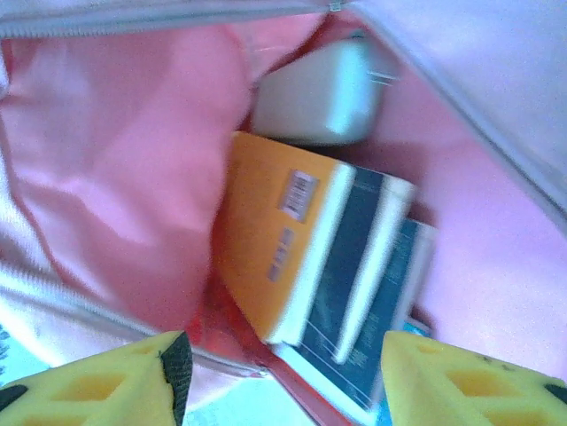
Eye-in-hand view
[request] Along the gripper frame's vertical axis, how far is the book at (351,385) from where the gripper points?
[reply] Move 5.4 inches down.
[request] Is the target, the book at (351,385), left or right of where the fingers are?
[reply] That's right.
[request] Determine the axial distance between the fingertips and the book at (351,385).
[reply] About 3.8 inches along the axis.
